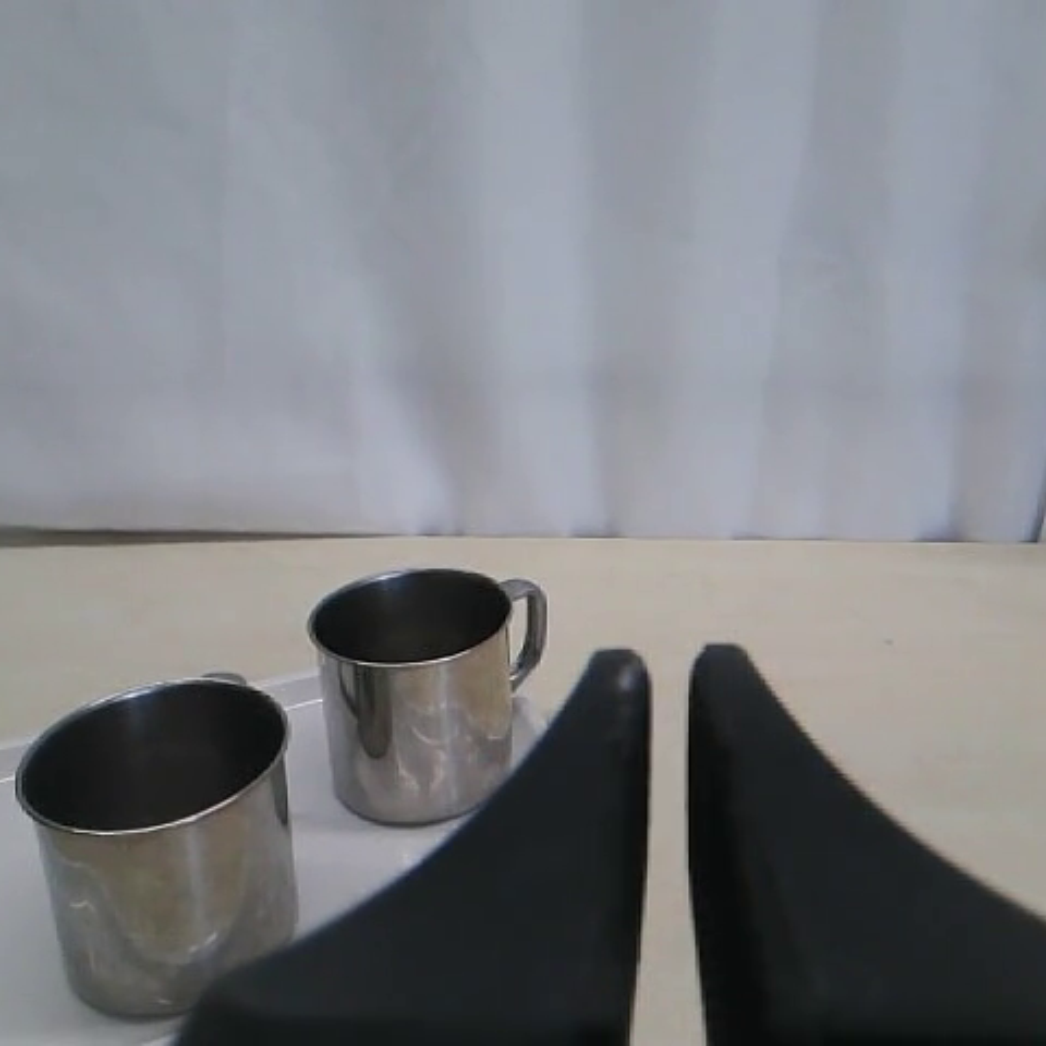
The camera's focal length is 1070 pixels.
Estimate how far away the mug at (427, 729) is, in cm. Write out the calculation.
Real span ≈ 10.8 cm
Edges: (427, 569), (427, 822)
Span in the image = 822 − 569 = 253 px
Depth = focal length × real span / span in the image = 1070 × 10.8 / 253 = 45.7 cm
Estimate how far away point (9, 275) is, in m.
0.622
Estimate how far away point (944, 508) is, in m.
0.742
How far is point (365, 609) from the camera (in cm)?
47.1
